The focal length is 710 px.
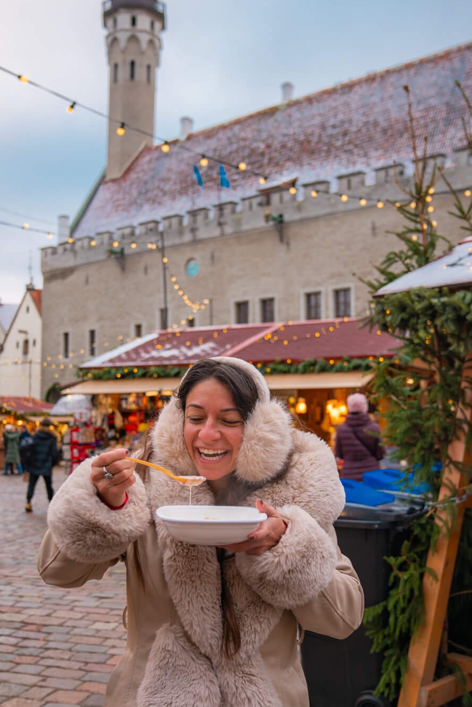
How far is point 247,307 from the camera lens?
28.3 meters

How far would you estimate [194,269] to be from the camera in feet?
97.2

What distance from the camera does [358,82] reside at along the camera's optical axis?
2892cm

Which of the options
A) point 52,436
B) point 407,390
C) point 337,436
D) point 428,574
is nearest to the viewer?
point 428,574

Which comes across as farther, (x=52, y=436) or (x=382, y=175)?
(x=382, y=175)

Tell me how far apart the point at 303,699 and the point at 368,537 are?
7.26 feet

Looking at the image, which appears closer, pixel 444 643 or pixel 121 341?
pixel 444 643

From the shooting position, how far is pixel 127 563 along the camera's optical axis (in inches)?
67.0

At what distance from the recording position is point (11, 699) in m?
4.00

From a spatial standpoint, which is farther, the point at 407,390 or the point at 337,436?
the point at 337,436

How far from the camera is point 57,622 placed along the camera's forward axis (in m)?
5.59

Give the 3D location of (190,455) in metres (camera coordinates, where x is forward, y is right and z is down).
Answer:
(1.77, -0.11, 0.26)

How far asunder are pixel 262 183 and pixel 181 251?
4.59m

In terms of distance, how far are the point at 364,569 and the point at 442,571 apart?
1.32ft

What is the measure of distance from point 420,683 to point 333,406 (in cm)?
1089

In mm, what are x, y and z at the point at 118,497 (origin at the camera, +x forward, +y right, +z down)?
(1577, -266, 324)

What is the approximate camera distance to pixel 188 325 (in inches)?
1182

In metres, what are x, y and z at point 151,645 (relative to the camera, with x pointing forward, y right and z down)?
(1.65, -0.20, 0.69)

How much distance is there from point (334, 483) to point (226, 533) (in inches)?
17.0

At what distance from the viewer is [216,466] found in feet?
5.68

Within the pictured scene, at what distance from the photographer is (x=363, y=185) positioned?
946 inches

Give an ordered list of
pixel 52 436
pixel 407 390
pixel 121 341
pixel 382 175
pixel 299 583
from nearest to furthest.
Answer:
pixel 299 583 < pixel 407 390 < pixel 52 436 < pixel 382 175 < pixel 121 341

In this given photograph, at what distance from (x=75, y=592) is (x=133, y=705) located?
546 cm
